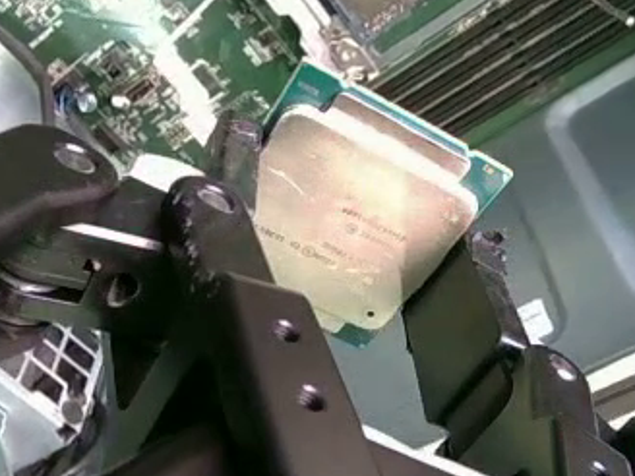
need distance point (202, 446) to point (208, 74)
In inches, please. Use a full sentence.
A string stretched from point (202, 446) to point (208, 74) would measure 9.9 in.
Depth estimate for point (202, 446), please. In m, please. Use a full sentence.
The range from the camera to point (202, 446) is 0.076 m.
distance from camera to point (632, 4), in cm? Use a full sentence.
In this image, the depth of point (632, 4) is roughly 29.2 cm.
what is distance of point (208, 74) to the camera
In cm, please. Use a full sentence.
The estimated depth of point (208, 74) from the camera is 30.9 cm.
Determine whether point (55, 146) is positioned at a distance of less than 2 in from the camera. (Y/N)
N
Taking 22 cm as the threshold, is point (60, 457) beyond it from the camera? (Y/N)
Y
